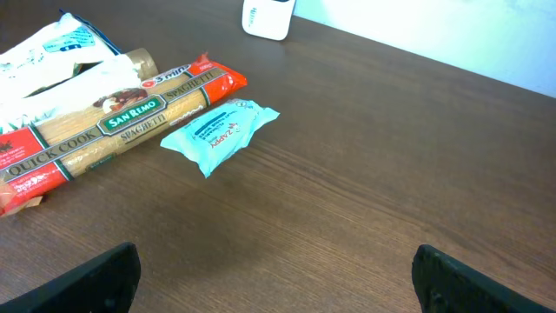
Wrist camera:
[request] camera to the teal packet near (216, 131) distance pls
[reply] Approximately 32.7 centimeters.
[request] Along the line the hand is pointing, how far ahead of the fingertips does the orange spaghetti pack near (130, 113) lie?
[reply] Approximately 24.6 centimeters.
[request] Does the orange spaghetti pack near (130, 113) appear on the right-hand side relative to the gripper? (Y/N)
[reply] N.
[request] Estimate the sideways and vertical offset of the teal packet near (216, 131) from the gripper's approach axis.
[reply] 7.0 centimeters to the left, then 4.0 centimeters down.
